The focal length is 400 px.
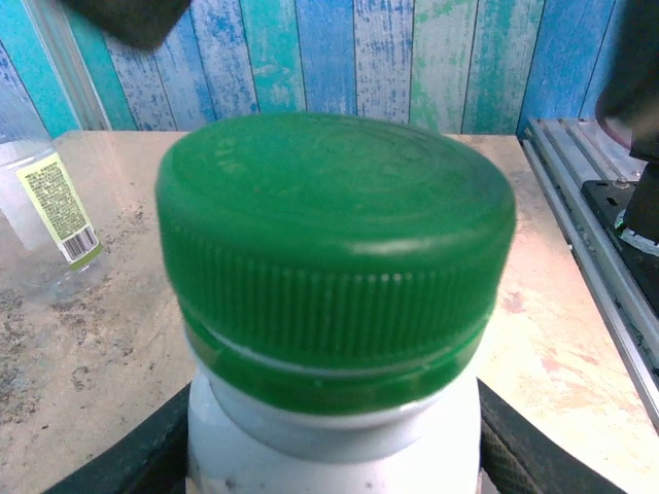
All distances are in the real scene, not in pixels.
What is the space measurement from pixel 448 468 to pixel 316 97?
625 mm

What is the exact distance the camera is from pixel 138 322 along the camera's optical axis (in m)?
0.31

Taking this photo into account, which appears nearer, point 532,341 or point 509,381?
point 509,381

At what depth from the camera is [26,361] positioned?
28.3cm

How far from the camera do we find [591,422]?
22.4 cm

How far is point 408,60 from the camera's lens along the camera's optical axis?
57.1 centimetres

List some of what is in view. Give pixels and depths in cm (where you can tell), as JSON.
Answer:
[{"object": "metal rail", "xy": [592, 247], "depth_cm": 36.0}, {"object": "dark green cap", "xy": [335, 242]}]

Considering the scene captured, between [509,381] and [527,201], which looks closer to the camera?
[509,381]

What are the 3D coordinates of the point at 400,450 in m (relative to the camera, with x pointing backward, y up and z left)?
(-0.063, -0.032, -0.011)

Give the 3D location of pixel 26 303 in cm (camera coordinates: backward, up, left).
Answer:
(-33.3, -4.7, 25.6)

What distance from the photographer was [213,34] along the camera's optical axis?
1.967 ft

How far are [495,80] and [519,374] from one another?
1.517 feet

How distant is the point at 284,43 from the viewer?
588mm

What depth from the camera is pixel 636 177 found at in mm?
442

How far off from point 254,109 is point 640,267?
1.841ft

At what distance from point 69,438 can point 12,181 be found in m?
0.17

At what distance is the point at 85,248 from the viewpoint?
321 mm
